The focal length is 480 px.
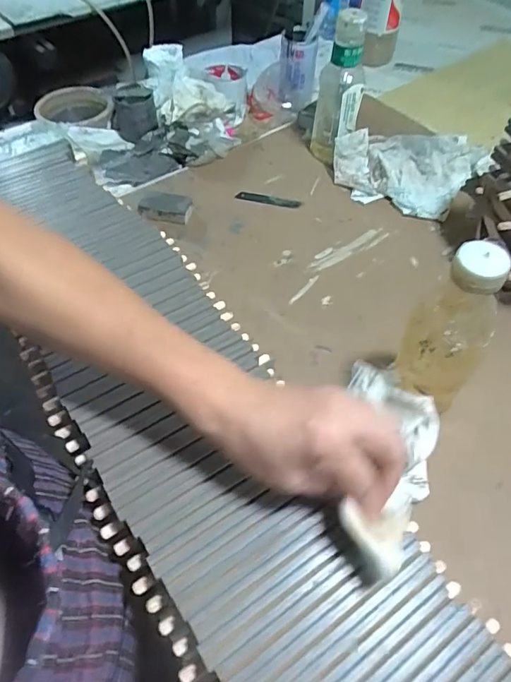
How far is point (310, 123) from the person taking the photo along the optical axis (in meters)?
0.806

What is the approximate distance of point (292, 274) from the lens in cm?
63.0

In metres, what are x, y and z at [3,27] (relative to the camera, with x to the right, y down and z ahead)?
(-0.559, -0.693, 1.063)

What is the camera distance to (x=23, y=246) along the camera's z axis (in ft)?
0.997

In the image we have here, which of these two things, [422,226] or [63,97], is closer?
[422,226]

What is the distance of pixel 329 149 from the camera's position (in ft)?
2.507

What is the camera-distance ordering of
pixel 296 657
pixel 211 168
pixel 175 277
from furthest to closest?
pixel 211 168 > pixel 175 277 > pixel 296 657

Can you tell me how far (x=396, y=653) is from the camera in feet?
0.952

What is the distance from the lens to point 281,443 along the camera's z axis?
29.0 cm

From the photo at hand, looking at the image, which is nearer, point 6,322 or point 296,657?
point 296,657

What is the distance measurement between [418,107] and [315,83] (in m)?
0.227

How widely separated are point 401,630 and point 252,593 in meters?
0.095

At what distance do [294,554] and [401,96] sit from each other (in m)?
0.897

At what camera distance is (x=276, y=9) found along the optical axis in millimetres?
1458

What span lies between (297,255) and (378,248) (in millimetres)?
114

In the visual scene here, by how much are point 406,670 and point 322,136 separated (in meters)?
0.691

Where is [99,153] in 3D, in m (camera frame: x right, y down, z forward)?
(-0.263, -0.316, 0.809)

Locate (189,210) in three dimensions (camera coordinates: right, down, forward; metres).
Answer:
(-0.094, -0.186, 0.686)

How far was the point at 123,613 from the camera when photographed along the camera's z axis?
0.347 metres

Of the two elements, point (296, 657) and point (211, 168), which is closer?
point (296, 657)

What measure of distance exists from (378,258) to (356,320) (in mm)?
120

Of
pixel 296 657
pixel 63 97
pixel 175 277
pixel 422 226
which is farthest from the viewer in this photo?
pixel 63 97

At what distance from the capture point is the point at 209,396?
312 millimetres
